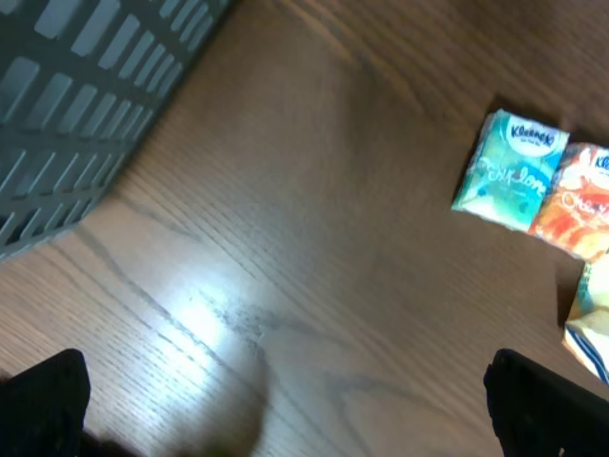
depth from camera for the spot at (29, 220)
It's roughly 8.7 inches from the lens.
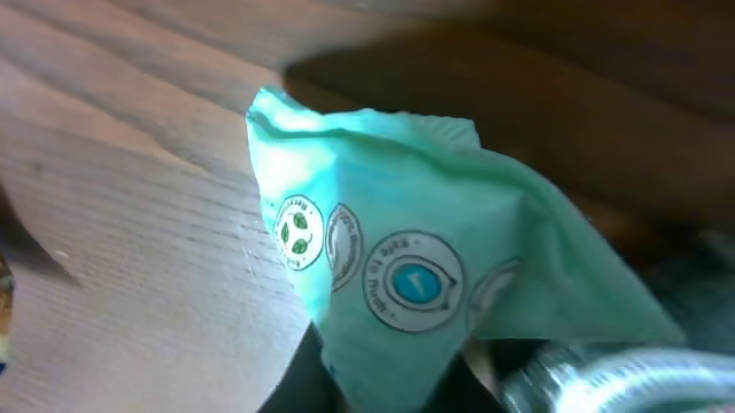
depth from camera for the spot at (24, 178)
It's roughly 5.0 inches from the lens.
